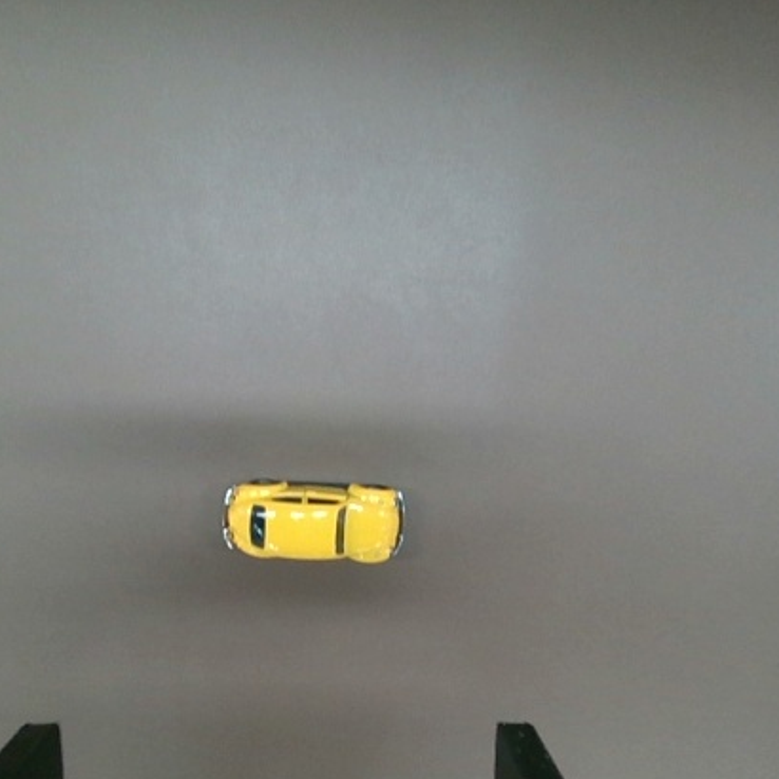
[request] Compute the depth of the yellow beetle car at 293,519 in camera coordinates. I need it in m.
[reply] approx. 0.433m
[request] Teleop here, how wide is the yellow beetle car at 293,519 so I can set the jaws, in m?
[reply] approx. 0.046m
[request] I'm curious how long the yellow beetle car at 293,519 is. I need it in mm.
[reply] approx. 108mm
